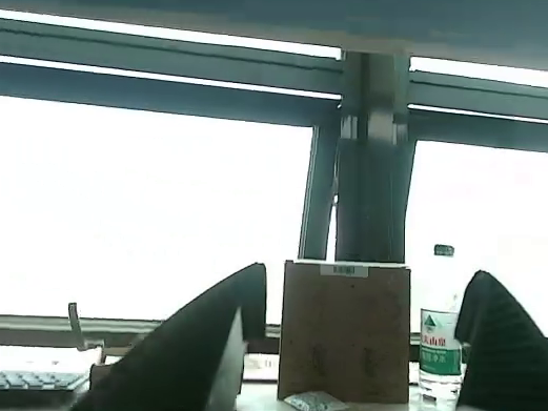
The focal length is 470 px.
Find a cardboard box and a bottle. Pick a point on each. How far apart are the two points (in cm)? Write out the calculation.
Cardboard box: at (343, 330), depth ≈ 63.2 cm
Bottle: at (438, 326), depth ≈ 67.4 cm
Gap across the image ≈ 13.7 cm
Depth gap = 67.4 - 63.2 = 4.2 cm
Total distance = sqrt(gap across the image^2 + depth gap^2) = sqrt(13.7^2 + 4.2^2) = 14.3 cm
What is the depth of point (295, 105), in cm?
82.4
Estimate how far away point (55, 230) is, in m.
0.807
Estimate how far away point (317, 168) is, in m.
0.829
